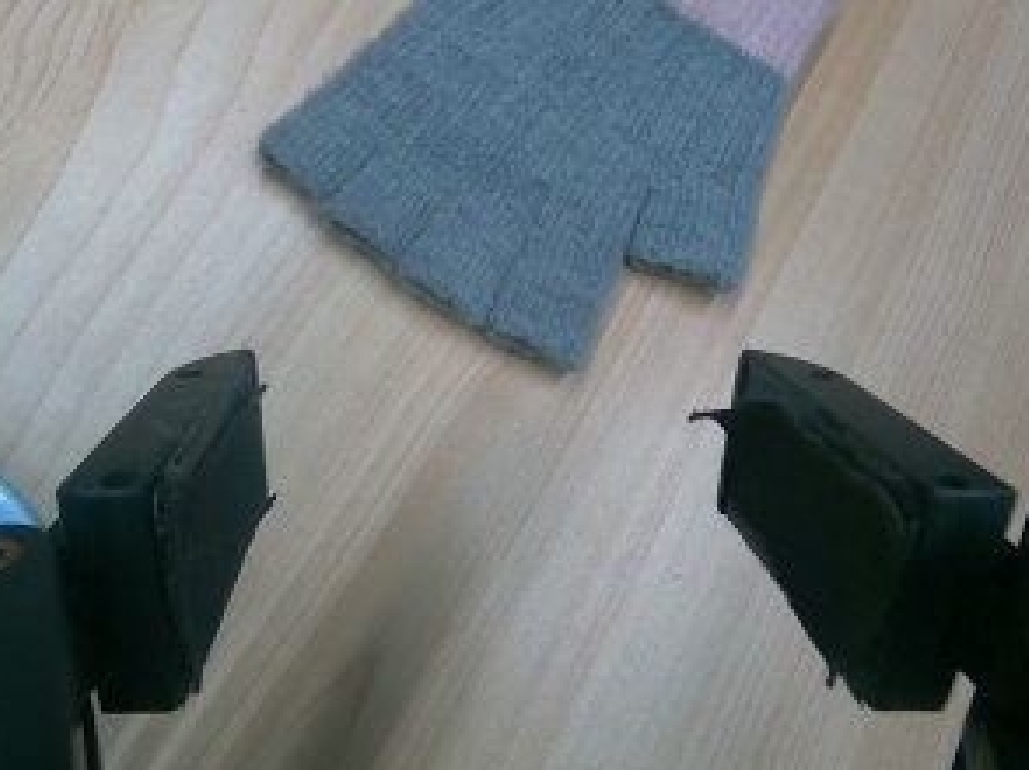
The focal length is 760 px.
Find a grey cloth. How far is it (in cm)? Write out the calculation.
Pixel: (530, 148)
Opposite edges: (372, 43), (741, 272)
Apparent span = √((741 - 372)² + (272 - 43)²) = 434 px
Actual span ≈ 11.2 cm
Depth = focal length · actual span / apparent span = 760 · 11.2 / 434 = 19.6 cm
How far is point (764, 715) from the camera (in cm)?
16.5
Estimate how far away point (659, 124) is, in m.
0.200
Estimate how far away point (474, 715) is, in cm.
15.6
